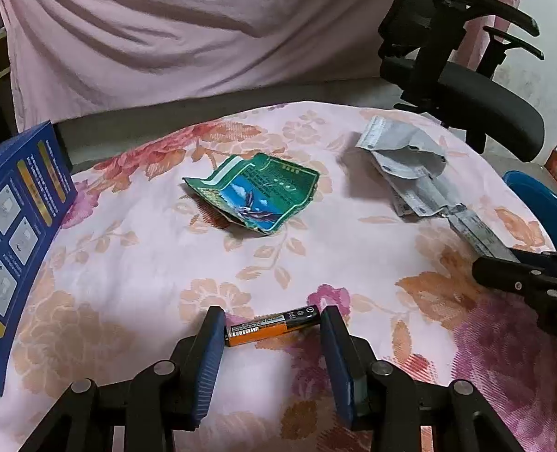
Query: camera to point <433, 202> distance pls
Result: 19.0 cm
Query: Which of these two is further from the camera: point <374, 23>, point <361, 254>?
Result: point <374, 23>
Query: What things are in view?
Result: A battery, green wrapper, silvery wrapper, blue box-like object, black gripper parts and a patterned cloth
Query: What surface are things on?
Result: A pale, floral-patterned cloth
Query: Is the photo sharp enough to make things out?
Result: Yes, the main objects are reasonably clear, though the image is a little soft.
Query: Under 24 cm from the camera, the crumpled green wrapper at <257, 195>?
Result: yes
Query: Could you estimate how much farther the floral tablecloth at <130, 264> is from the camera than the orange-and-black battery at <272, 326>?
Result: 2.6 cm
